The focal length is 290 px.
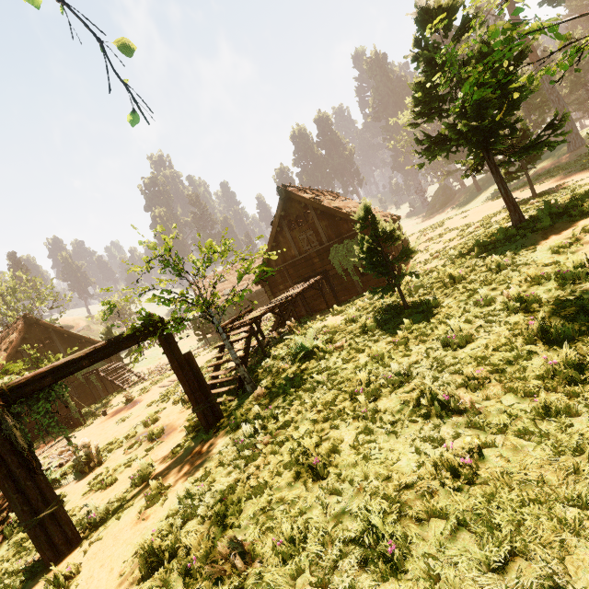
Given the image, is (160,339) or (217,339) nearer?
(160,339)

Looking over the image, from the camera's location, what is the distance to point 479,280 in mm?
8312

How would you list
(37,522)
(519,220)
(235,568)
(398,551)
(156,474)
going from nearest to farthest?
(398,551), (235,568), (37,522), (156,474), (519,220)

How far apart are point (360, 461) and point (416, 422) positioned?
44.4 inches

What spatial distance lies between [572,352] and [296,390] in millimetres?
5248

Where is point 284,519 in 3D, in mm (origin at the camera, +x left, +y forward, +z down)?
(120, 3645, 2785)

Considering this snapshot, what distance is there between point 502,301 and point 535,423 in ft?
12.4

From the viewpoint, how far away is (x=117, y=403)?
18.8 meters

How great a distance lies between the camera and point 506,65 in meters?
8.70

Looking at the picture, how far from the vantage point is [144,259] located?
8.59 m

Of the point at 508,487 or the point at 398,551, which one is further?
the point at 508,487

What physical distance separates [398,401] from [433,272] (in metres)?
8.86

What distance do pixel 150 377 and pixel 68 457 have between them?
37.1 feet

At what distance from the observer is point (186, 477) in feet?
20.7

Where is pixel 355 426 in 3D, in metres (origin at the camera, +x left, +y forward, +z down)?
(-1.10, 5.27, 2.36)

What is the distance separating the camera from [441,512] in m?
3.30

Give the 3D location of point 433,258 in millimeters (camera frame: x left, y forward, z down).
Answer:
(-7723, 16312, -2014)

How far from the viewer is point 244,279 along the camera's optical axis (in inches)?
1537

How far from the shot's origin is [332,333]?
386 inches

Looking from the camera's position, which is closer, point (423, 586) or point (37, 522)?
point (423, 586)

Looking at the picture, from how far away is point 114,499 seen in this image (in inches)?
281

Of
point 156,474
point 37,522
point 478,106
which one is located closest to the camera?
point 37,522

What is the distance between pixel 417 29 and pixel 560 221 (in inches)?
337
